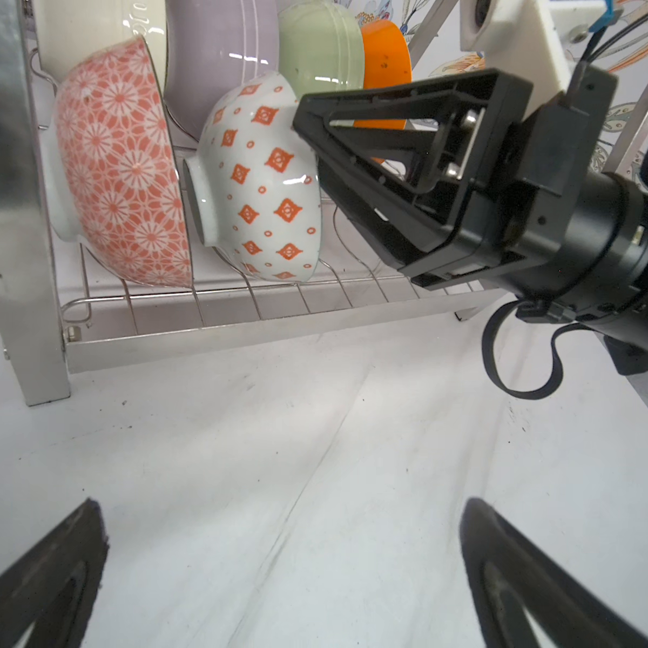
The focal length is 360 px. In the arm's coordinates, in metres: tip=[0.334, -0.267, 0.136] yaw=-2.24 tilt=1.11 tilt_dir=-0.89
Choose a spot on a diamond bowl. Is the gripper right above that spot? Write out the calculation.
Diamond bowl: pixel (263, 184)
Going straight down, the gripper lands at: (181, 554)
Error right in the image ≈ -0.003 m
Error up in the image ≈ 0.143 m
Image right, in the arm's axes = (cos(yaw), sin(yaw)) = (cos(-2.24), sin(-2.24)) = (-0.620, -0.784)
Image up, in the arm's axes = (-sin(yaw), cos(yaw)) = (0.784, -0.620)
Move = error right * image right + error up * image up = -0.003 * (-0.620, -0.784) + 0.143 * (0.784, -0.620) = (0.114, -0.086) m
Target = tip + move = (0.334, -0.267) + (0.114, -0.086) = (0.448, -0.353) m
Distance to move = sqrt(0.114^2 + (-0.086)^2) = 0.143 m
Lined up (within 0.02 m)? 0.143 >= 0.02, so no
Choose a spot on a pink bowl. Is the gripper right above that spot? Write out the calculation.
Pink bowl: pixel (117, 168)
Going straight down, the gripper lands at: (181, 554)
Error right in the image ≈ -0.066 m
Error up in the image ≈ 0.116 m
Image right, in the arm's axes = (cos(yaw), sin(yaw)) = (cos(-2.24), sin(-2.24)) = (-0.620, -0.784)
Image up, in the arm's axes = (-sin(yaw), cos(yaw)) = (0.784, -0.620)
Move = error right * image right + error up * image up = -0.066 * (-0.620, -0.784) + 0.116 * (0.784, -0.620) = (0.132, -0.020) m
Target = tip + move = (0.334, -0.267) + (0.132, -0.020) = (0.466, -0.287) m
Distance to move = sqrt(0.132^2 + (-0.020)^2) = 0.134 m
Lined up (within 0.02 m)? 0.134 >= 0.02, so no
